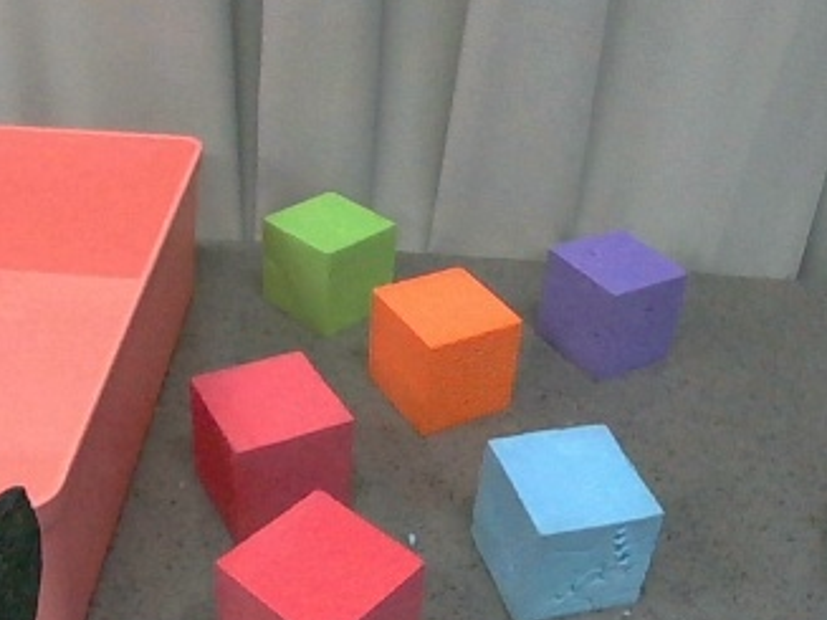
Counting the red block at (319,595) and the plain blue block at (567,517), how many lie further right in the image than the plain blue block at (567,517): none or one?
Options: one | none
none
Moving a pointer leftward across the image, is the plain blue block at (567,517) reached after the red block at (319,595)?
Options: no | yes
no
